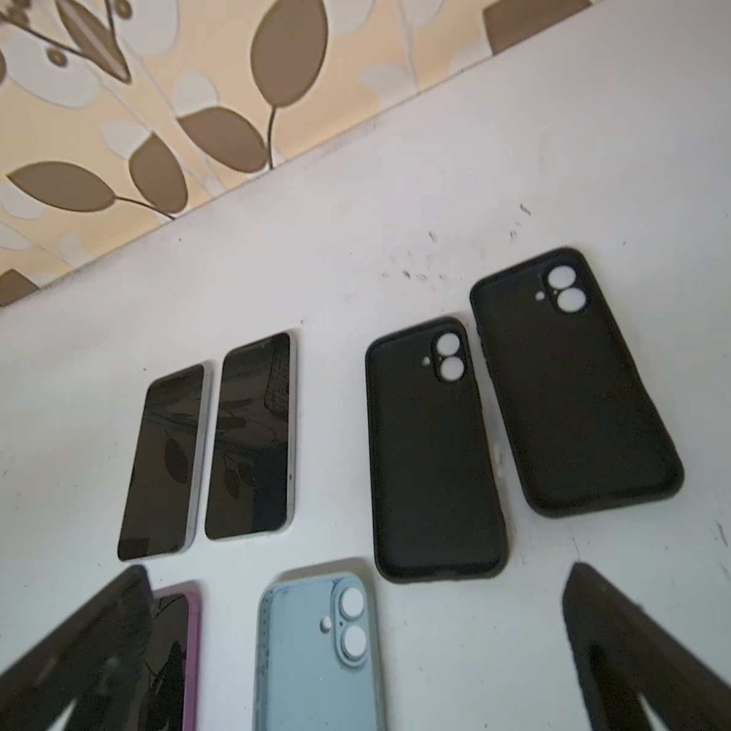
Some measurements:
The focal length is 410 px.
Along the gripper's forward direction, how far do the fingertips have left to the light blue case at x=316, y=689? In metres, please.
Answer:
0.06
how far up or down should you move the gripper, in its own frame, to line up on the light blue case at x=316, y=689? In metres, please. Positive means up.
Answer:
-0.17
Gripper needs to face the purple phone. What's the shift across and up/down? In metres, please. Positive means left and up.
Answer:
0.11, -0.20
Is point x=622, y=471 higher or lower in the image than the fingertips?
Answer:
higher
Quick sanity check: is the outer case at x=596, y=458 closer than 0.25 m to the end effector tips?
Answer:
yep
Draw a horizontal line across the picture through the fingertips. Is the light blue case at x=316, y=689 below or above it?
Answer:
below
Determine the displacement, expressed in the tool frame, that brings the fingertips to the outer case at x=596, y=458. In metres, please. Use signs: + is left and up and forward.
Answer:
-0.13, -0.05, 0.11
